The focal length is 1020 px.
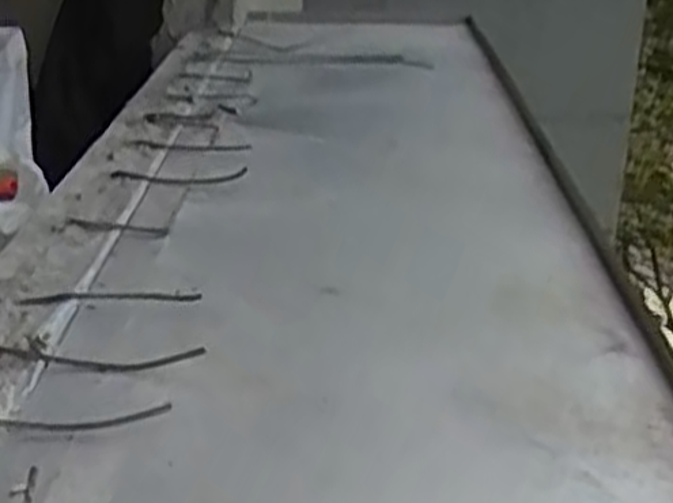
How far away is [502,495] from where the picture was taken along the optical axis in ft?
2.541

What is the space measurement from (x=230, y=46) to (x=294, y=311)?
1157 mm

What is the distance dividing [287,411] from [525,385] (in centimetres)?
25.0

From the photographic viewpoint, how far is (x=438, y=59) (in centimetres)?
189.1

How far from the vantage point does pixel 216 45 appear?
210.5 cm

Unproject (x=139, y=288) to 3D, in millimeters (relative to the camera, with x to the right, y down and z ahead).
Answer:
(-213, 40, 1086)

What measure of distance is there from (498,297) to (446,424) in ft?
1.264

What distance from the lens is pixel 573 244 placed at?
4.310 feet

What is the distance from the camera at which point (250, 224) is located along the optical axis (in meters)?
1.254

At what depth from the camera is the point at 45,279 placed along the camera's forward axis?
108.8 centimetres

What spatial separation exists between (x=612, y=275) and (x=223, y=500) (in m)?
0.612

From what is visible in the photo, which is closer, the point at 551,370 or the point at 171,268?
the point at 551,370

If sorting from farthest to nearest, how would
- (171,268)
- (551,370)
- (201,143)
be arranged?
(201,143), (171,268), (551,370)

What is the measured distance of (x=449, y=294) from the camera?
126.8 centimetres

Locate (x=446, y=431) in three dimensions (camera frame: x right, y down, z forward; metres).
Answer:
(0.091, 0.149, 0.842)

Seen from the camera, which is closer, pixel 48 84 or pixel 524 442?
pixel 524 442

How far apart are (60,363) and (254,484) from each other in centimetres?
26.8

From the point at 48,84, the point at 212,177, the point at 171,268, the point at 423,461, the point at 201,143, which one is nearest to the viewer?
the point at 423,461

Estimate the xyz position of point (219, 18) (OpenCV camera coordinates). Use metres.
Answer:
(-0.249, -0.495, 2.174)

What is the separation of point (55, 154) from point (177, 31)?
0.372 m

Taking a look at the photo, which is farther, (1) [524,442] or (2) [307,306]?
(2) [307,306]

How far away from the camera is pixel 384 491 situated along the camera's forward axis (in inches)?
29.84

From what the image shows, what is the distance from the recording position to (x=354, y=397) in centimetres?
84.7
